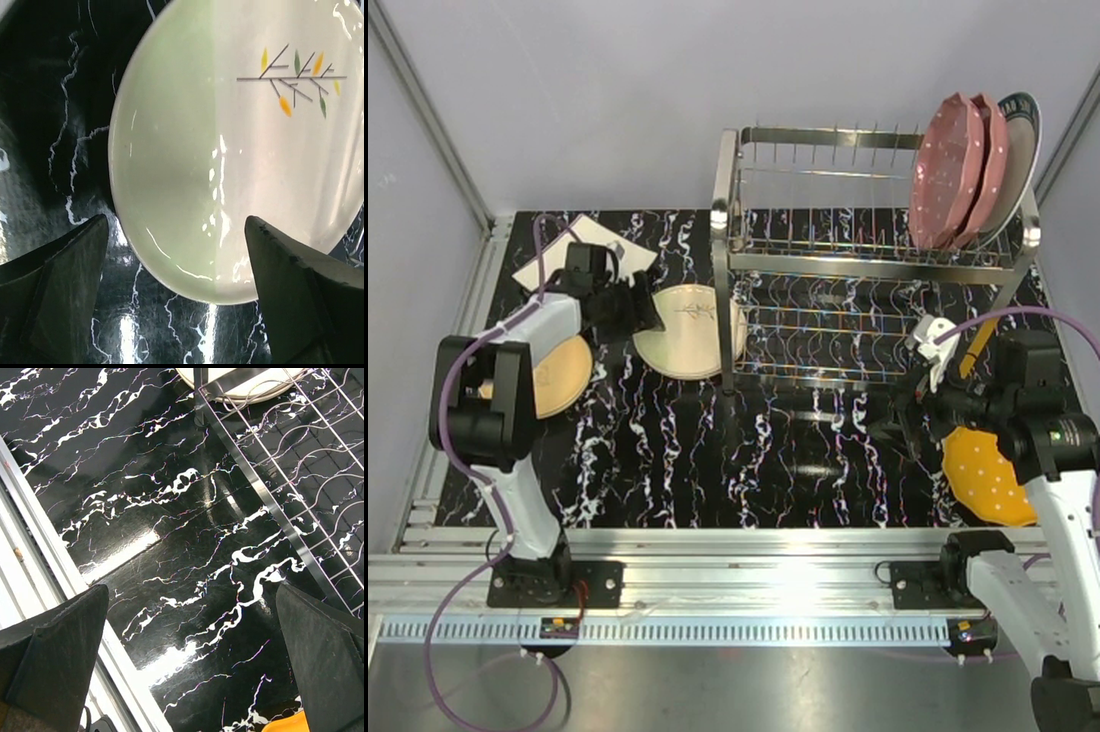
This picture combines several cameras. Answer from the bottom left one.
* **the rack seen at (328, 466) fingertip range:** 0.332 meters
